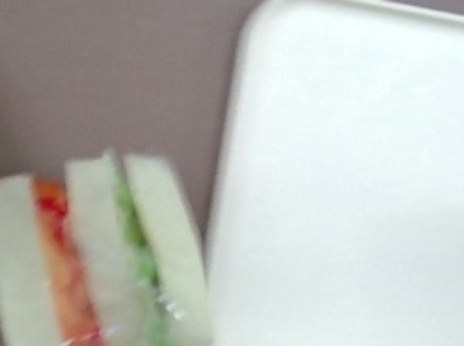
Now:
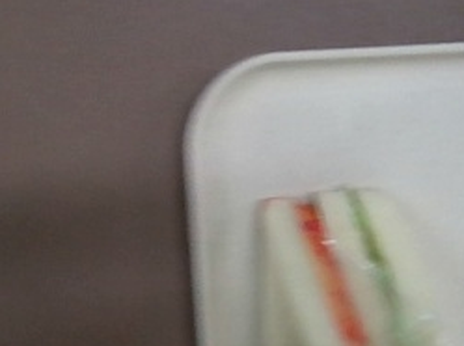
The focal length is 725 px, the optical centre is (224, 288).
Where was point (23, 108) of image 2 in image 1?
out of view
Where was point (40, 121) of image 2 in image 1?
out of view
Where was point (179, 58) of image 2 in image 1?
out of view
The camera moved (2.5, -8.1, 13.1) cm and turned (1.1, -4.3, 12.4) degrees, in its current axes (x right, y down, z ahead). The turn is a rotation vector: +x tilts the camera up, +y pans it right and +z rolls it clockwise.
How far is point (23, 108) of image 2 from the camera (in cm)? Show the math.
In image 1: out of view, so can't triangulate
Depth by eye ≈ 26.9 cm
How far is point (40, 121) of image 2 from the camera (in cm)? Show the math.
In image 1: out of view, so can't triangulate
Depth by eye ≈ 27.0 cm
